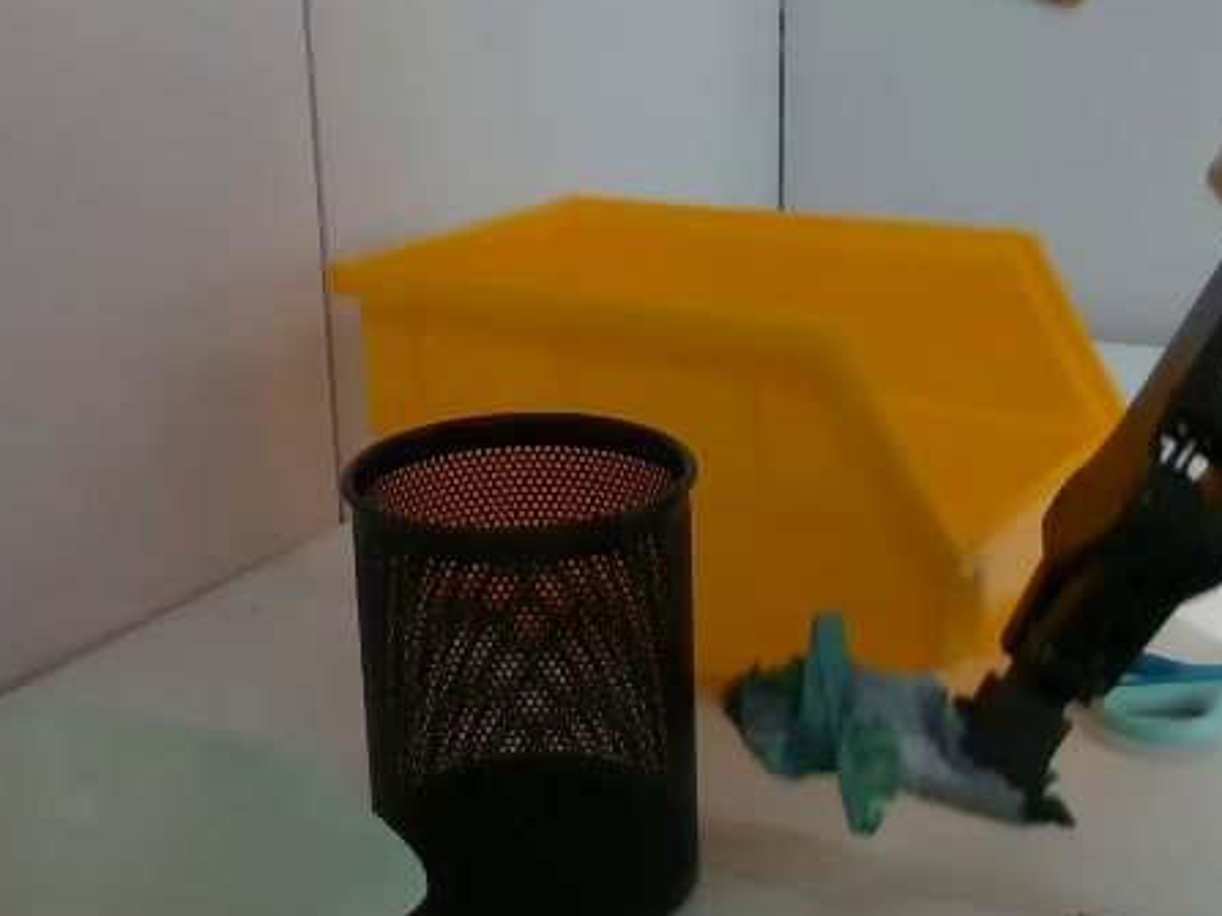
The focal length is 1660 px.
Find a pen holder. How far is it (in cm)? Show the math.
Location: (523, 679)
Opposite edges: (363, 686), (691, 683)
Span in pixels = sqrt((691 - 363)^2 + (686 - 683)^2) = 328 px
Physical span ≈ 7.6 cm
Distance = focal length * physical span / span in pixels = 1660 * 7.6 / 328 = 38.5 cm
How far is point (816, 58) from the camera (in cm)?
93.4
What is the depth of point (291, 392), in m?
0.618
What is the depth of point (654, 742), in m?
0.381
